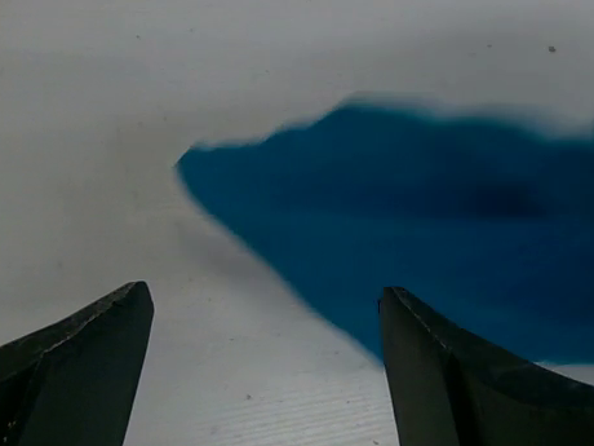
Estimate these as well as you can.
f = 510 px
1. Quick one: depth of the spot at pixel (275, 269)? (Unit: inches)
13.7 inches.
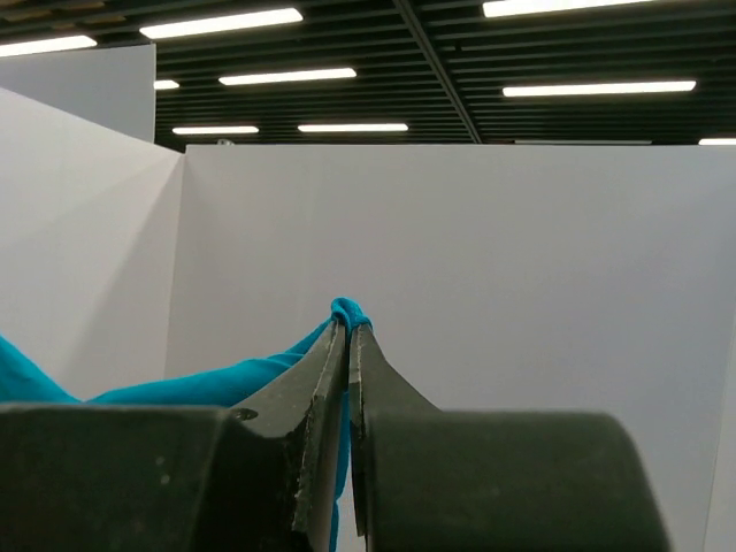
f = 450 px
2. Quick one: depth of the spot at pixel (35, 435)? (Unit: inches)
1.3 inches.
